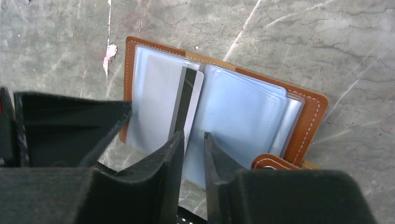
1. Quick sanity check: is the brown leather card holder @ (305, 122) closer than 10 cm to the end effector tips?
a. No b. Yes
b
